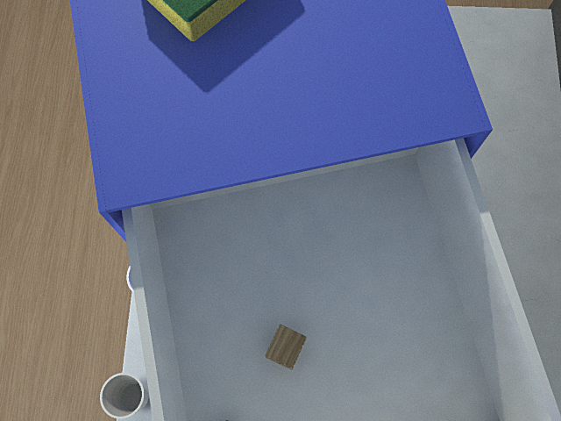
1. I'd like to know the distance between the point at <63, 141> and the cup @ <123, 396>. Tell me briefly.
approx 1053mm
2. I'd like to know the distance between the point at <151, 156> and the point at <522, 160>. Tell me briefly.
approx 862mm
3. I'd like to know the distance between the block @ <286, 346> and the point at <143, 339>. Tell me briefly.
approx 142mm
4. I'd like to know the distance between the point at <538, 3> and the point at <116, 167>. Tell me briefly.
approx 1903mm
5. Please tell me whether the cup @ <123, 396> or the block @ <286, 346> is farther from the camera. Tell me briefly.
Farther: the cup
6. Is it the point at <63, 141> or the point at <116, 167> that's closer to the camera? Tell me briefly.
Closer: the point at <116, 167>
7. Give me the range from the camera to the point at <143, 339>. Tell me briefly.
Maybe 468mm.
